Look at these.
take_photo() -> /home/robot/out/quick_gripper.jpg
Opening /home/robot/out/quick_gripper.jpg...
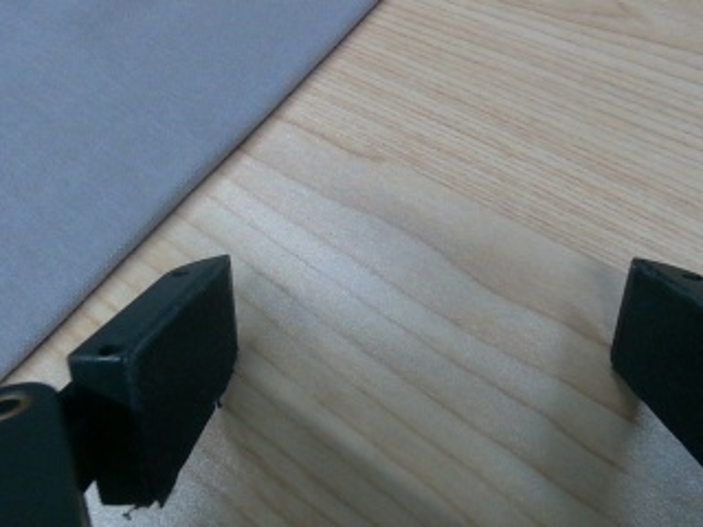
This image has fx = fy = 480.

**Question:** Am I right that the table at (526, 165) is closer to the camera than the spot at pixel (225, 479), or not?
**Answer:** nope

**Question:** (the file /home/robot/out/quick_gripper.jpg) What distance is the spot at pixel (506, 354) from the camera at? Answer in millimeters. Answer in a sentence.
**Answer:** Looking through the camera, the spot at pixel (506, 354) is about 101 millimetres away.

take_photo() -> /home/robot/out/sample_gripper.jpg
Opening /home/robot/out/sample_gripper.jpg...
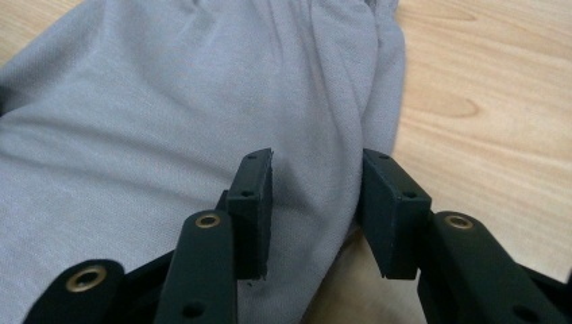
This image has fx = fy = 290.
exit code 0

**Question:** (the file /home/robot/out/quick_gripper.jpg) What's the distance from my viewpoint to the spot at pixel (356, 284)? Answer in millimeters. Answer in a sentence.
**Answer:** The spot at pixel (356, 284) has a depth from the camera of 111 millimetres.

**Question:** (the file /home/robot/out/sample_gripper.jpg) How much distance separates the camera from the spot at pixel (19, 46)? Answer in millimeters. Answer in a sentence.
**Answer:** The spot at pixel (19, 46) sits 163 millimetres from the camera.

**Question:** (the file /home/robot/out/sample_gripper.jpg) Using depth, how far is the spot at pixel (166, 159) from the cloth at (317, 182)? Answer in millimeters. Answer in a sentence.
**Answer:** Going straight from the spot at pixel (166, 159) to the cloth at (317, 182) covers 55 millimetres.

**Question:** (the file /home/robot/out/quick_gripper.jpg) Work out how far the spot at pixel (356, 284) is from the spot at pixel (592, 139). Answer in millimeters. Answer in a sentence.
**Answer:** A string stretched from the spot at pixel (356, 284) to the spot at pixel (592, 139) would measure 76 millimetres.

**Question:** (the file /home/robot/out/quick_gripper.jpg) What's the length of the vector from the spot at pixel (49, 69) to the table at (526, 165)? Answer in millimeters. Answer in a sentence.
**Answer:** The spot at pixel (49, 69) and the table at (526, 165) sit about 144 millimetres from each other.

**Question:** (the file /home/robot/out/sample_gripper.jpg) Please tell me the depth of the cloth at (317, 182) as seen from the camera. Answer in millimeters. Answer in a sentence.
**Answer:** The cloth at (317, 182) has a depth from the camera of 98 millimetres.

